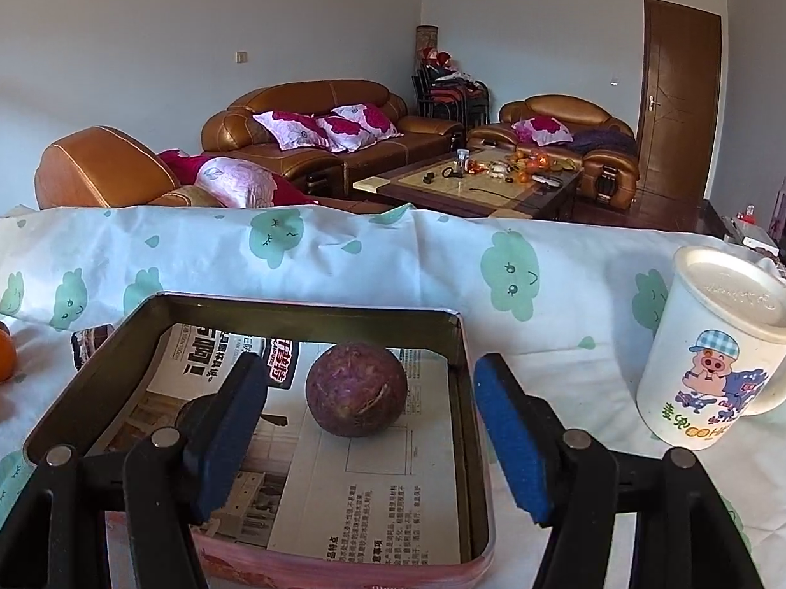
Query: Would the test x < width / 2 evaluate to true for the tin at x=159, y=348?
Result: Yes.
Query: Looking at a transparency of this image from its reverse side, is the tin at x=159, y=348 to the right or left?
Result: Right.
